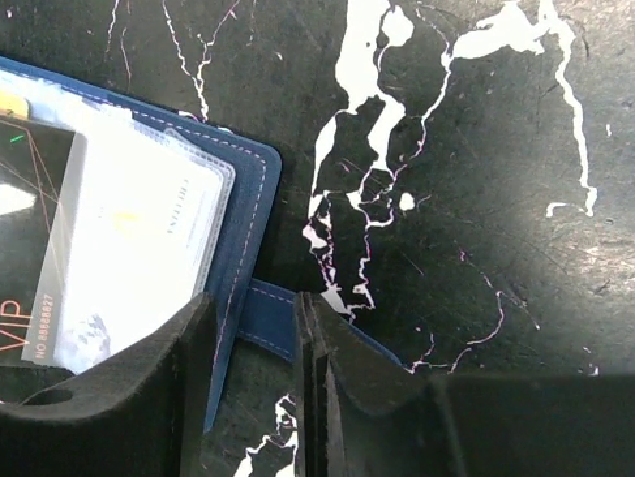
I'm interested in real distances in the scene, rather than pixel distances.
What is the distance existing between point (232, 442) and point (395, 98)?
131 millimetres

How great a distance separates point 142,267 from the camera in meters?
0.161

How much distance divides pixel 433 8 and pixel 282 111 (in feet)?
0.148

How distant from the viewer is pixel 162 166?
150mm

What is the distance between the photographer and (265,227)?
15.1 centimetres

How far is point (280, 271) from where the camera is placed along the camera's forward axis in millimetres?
156

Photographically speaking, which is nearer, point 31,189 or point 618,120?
point 618,120

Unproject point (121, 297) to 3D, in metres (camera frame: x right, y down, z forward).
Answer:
(-0.065, 0.020, 0.166)

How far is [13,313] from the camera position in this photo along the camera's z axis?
0.167 meters

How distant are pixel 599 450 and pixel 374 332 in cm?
12.1

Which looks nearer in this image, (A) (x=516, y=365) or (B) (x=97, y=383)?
(B) (x=97, y=383)

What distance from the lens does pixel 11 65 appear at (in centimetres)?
15.8

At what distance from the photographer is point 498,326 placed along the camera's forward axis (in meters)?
0.142

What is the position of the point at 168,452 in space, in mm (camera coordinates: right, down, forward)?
(-23, 33, 76)

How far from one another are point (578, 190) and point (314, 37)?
75 mm

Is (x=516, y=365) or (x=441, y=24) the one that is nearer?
(x=441, y=24)

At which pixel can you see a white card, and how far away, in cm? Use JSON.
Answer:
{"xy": [144, 233], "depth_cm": 15.7}

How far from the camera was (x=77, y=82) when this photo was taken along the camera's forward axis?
0.504 feet
